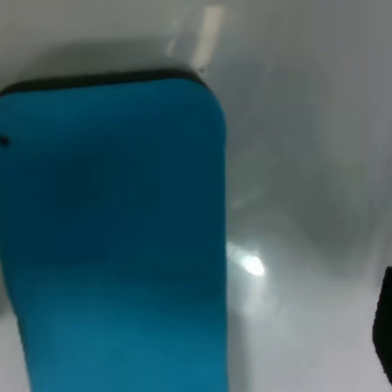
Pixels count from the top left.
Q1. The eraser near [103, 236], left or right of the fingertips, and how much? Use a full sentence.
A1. For the fingers to line up with the eraser near [103, 236], the hand should shift 17 mm to the left.

